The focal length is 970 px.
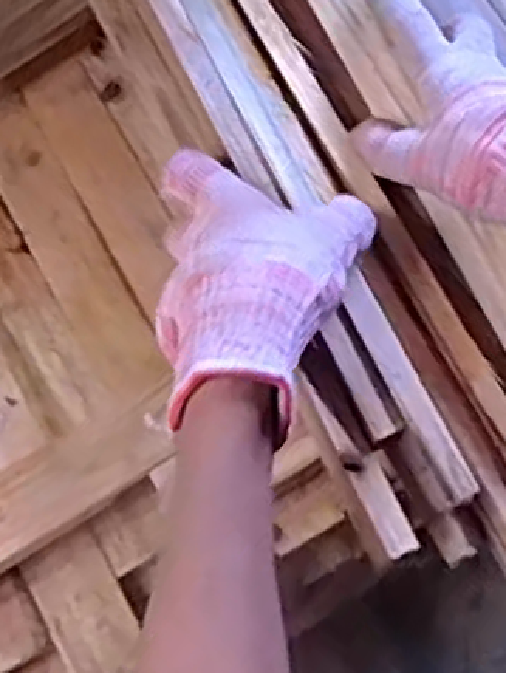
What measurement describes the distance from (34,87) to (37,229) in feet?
0.323

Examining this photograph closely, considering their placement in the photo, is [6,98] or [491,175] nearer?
[491,175]

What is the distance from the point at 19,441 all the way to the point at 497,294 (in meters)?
0.281

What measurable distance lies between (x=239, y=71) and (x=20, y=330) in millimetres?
206

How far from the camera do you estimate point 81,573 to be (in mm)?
552

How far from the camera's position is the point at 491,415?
462mm

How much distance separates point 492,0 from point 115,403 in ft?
1.136

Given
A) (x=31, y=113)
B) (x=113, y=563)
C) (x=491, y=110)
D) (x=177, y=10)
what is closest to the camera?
(x=491, y=110)

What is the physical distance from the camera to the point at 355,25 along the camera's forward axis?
51.1cm

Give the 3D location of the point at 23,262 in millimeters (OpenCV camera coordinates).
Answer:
(-138, -46, 597)

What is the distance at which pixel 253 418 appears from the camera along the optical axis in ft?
1.283

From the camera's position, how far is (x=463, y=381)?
471 millimetres

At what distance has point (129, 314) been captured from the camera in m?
0.585

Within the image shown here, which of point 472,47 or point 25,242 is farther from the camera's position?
point 25,242

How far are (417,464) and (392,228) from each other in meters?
0.120

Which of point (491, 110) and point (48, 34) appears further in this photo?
point (48, 34)

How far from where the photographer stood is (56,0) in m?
0.602

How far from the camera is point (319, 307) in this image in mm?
411

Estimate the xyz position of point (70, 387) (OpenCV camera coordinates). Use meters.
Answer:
(-0.105, 0.029, 0.578)

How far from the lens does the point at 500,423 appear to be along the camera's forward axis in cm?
45.9

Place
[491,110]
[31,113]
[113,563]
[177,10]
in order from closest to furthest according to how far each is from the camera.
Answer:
[491,110]
[177,10]
[113,563]
[31,113]

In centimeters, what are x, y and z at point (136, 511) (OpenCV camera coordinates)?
(-6.4, 9.7, 56.3)

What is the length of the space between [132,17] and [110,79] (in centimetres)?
9.0
